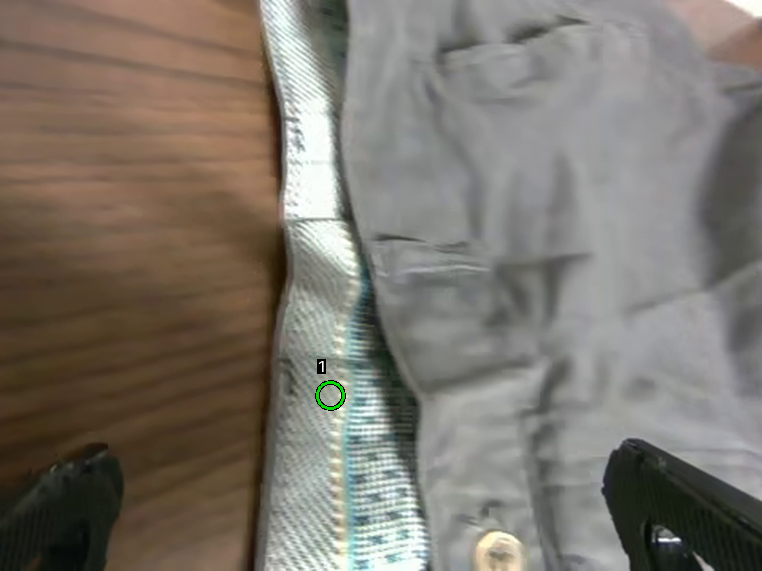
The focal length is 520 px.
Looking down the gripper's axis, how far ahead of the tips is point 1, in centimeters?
3.9 cm
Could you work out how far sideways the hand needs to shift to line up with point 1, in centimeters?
left by 0.8 cm
